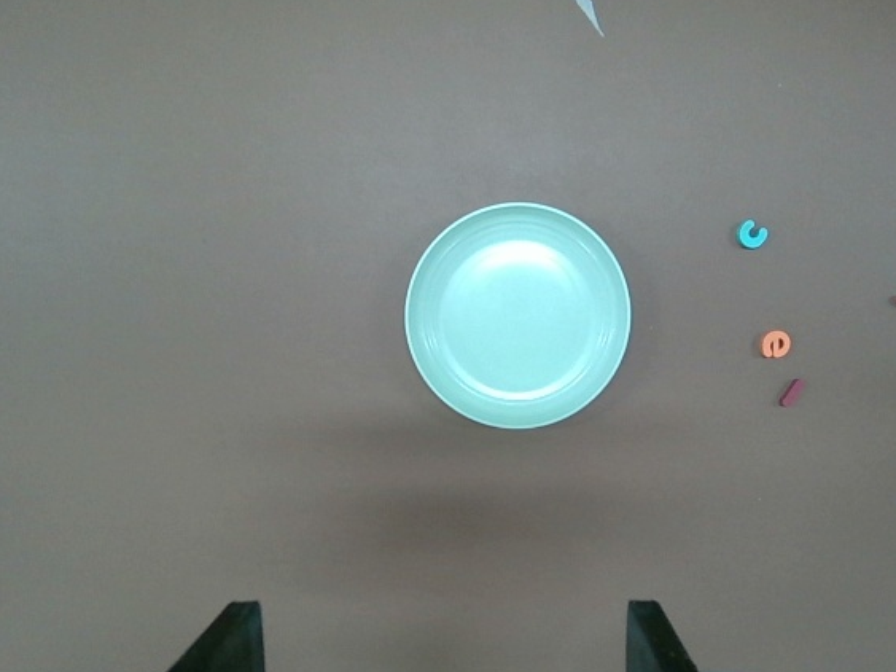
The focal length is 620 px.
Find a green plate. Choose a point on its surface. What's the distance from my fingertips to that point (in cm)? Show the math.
Where the fingertips would meet: at (446, 614), depth ≈ 16.4 cm
Green plate: at (518, 298), depth ≈ 55.2 cm
Forward = object depth - fingertip depth = 55.2 - 16.4 = 38.8 cm
Right of the fingertips ≈ 3.9 cm
Down from the fingertips ≈ -13.6 cm
Distance = √(forward² + right² + down²) = √(38.8² + 3.9² + (-13.6)²) = 41.3 cm
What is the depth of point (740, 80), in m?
0.529
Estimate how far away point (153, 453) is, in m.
0.583
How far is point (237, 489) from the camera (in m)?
0.588
